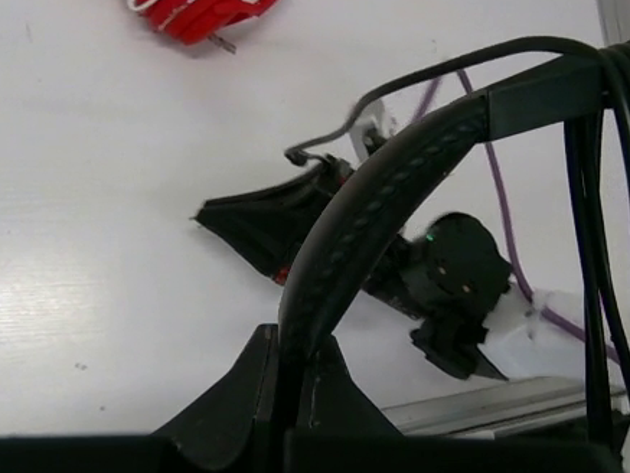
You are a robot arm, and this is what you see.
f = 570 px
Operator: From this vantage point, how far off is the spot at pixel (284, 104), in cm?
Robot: Around 59.6 centimeters.
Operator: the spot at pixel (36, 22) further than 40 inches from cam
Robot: no
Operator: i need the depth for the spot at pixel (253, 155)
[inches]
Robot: That's 22.5 inches.
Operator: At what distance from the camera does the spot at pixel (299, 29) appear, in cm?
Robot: Somewhere near 62.0 centimeters.
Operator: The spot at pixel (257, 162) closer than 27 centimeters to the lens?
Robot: no
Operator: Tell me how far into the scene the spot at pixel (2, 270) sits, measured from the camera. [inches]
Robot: Roughly 18.4 inches.
